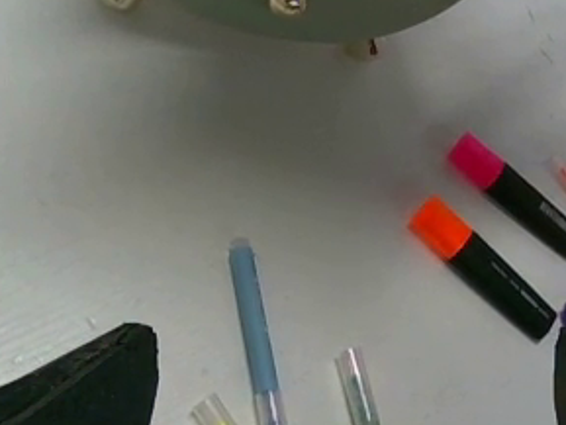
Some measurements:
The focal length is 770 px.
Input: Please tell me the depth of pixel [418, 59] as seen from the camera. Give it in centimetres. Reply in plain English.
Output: The distance from the camera to pixel [418, 59] is 53 cm.
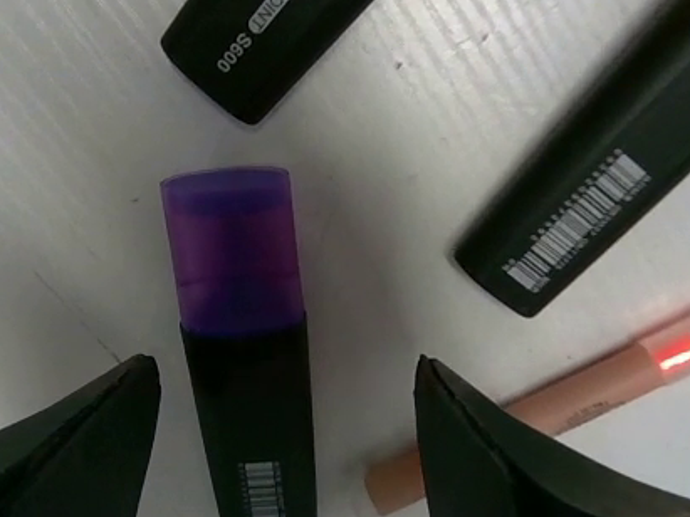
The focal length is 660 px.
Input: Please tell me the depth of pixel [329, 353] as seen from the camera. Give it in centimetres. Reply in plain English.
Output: The distance from the camera to pixel [329, 353] is 16 cm.
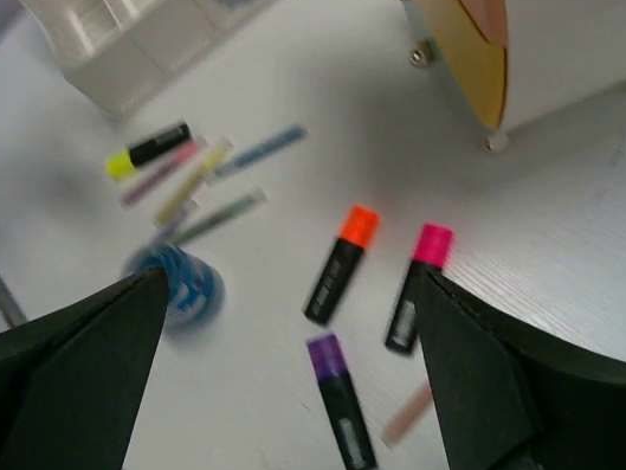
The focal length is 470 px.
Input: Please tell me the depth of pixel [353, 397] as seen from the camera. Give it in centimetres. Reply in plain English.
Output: The distance from the camera to pixel [353, 397] is 36 cm.
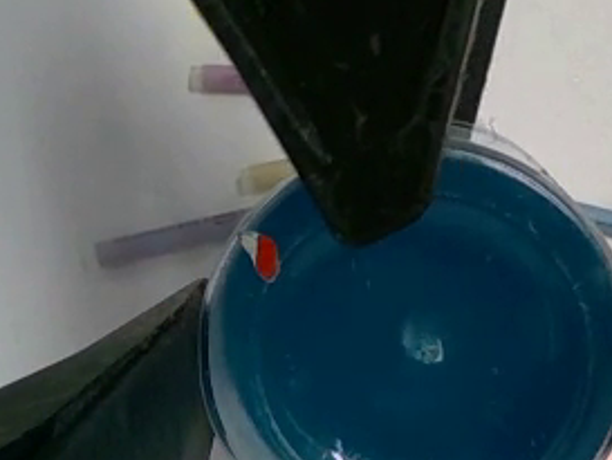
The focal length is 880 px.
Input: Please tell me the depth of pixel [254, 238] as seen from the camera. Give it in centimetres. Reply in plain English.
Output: The distance from the camera to pixel [254, 238] is 13 cm.
